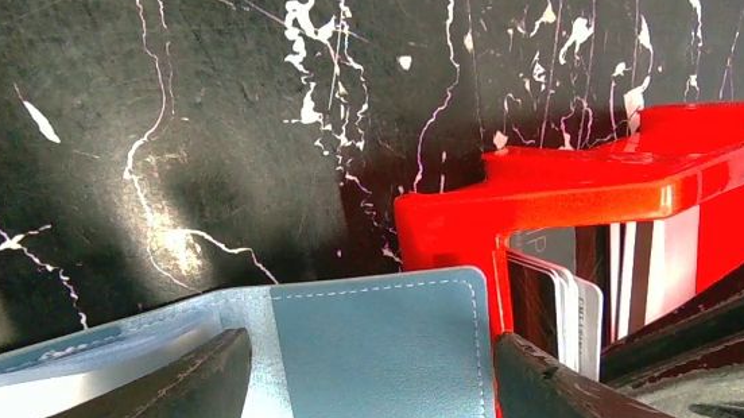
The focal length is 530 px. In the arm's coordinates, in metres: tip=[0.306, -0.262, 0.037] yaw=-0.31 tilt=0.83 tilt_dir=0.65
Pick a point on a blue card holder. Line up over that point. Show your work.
Blue card holder: at (380, 357)
Going straight down, the gripper lands at: (368, 342)
Gap right in the image ≈ 0.002 m
Gap up in the image ≈ -0.004 m
Image right, in the arm's axes = (cos(yaw), sin(yaw)) = (cos(-0.31), sin(-0.31)) = (0.952, -0.305)
Image up, in the arm's axes = (-sin(yaw), cos(yaw)) = (0.305, 0.952)
Move = gap right · image right + gap up · image up = 0.002 · (0.952, -0.305) + (-0.004) · (0.305, 0.952) = (0.001, -0.004) m
Target = tip + move = (0.306, -0.262) + (0.001, -0.004) = (0.307, -0.266) m
Length of the move = √(0.001² + (-0.004)²) = 0.004 m
Already lined up (within 0.02 m)? 0.004 < 0.02, so yes
